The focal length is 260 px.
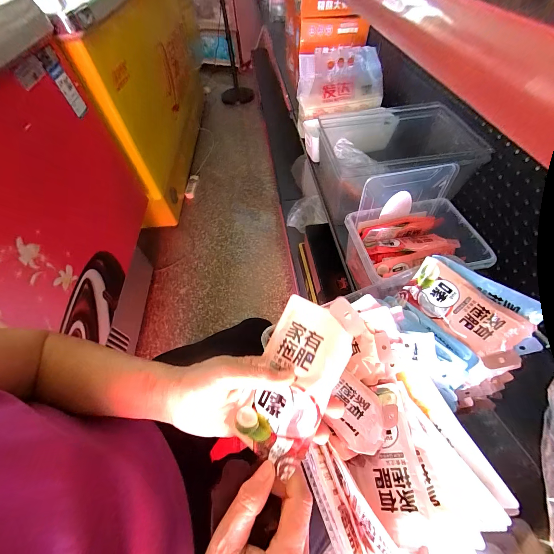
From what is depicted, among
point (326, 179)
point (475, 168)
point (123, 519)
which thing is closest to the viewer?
point (123, 519)

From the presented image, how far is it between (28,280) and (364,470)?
2.184 feet

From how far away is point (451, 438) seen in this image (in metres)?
0.298

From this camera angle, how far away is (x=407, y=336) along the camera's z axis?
0.314 metres

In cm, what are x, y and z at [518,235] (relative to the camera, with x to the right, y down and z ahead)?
(46.4, -7.9, 49.0)

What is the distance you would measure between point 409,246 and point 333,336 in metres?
0.303

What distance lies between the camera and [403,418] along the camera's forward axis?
0.292 m

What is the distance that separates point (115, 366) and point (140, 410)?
0.053 metres

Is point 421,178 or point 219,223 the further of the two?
point 219,223

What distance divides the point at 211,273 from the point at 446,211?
3.206ft

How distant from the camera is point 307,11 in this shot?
1.109 m

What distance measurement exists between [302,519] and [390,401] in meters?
0.169

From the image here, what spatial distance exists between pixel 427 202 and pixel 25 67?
3.082ft

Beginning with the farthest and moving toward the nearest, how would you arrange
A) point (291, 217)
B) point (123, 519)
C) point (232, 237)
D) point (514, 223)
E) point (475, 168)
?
1. point (232, 237)
2. point (291, 217)
3. point (475, 168)
4. point (514, 223)
5. point (123, 519)

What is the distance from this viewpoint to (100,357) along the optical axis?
0.279 meters

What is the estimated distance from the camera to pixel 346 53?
0.827 meters

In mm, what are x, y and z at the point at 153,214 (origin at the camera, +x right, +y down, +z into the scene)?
(-633, -319, 1303)

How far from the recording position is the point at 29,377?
26.4cm

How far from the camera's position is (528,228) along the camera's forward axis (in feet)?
1.548

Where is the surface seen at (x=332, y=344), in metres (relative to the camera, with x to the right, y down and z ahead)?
(0.048, 0.059, 0.225)

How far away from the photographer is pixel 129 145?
967 millimetres

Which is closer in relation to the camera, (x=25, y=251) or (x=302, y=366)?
(x=302, y=366)
